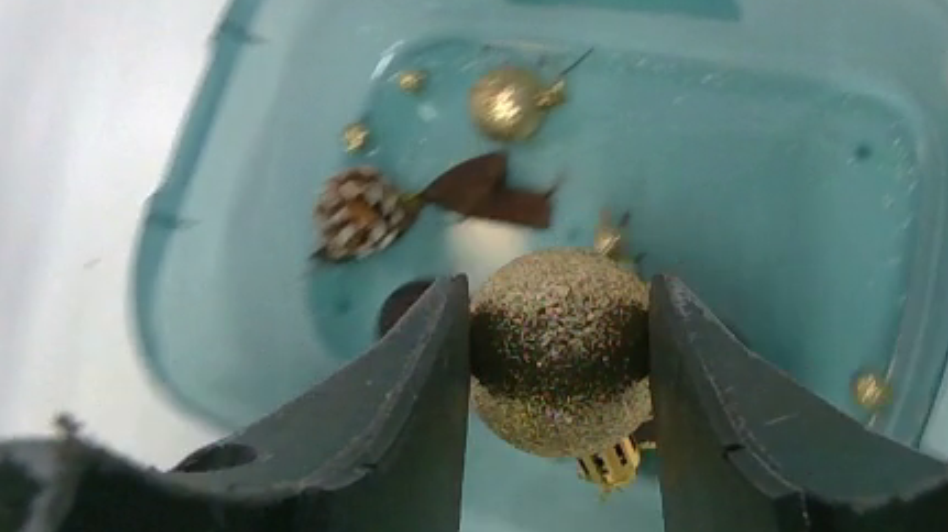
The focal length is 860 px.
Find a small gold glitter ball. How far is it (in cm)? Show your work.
Location: (561, 390)
Edge pixels: (560, 249), (560, 456)
Size in pixels = 456 - 249 = 207 px
Real size ~ 3.6 cm
Depth = focal length * real size / size in pixels = 860 * 3.6 / 207 = 15.0 cm
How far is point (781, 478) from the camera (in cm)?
6.7
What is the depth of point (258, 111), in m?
0.44
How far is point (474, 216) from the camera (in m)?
0.42
